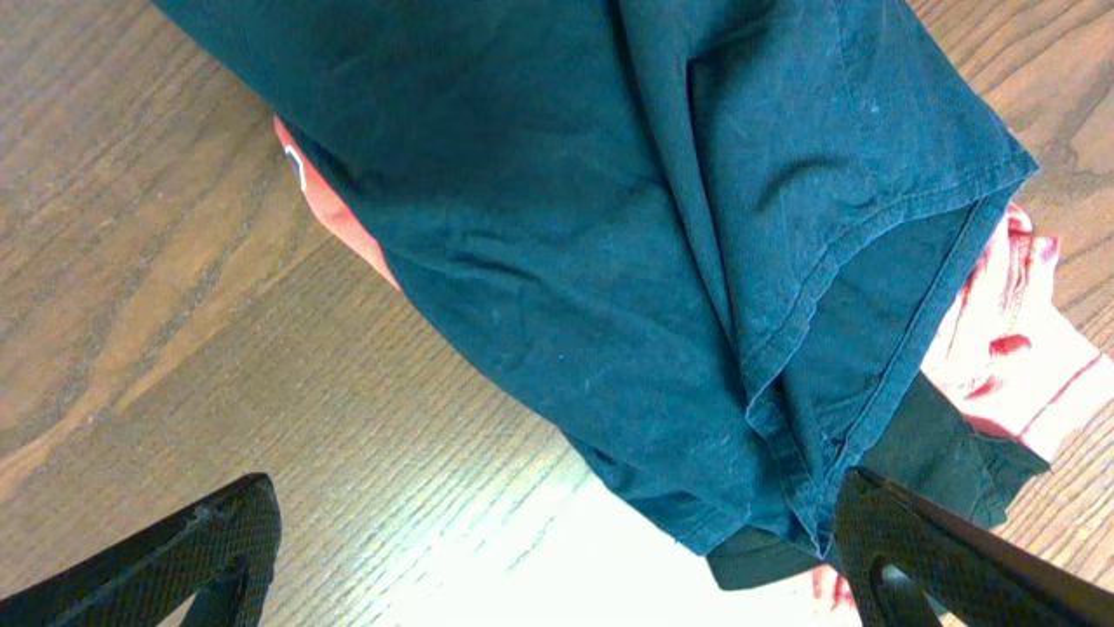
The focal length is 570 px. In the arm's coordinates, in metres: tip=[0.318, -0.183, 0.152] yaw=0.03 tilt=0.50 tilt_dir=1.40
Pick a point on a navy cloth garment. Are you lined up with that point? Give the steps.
Navy cloth garment: pixel (674, 188)
Spot straight below the gripper: (513, 410)
Offset right in the image ≈ 0.059 m
Offset up in the image ≈ 0.089 m
Image right, in the arm's axes = (cos(yaw), sin(yaw)) = (cos(0.03), sin(0.03)) = (1.000, 0.030)
Image up, in the arm's axes = (-sin(yaw), cos(yaw)) = (-0.030, 1.000)
Move = offset right × image right + offset up × image up = 0.059 × (1.000, 0.030) + 0.089 × (-0.030, 1.000) = (0.056, 0.091) m
New position = tip + move = (0.318, -0.183) + (0.056, 0.091) = (0.374, -0.092) m
Length of the move = √(0.056² + 0.091²) = 0.107 m
Lined up (within 0.02 m)? 0.107 ≥ 0.02, so no
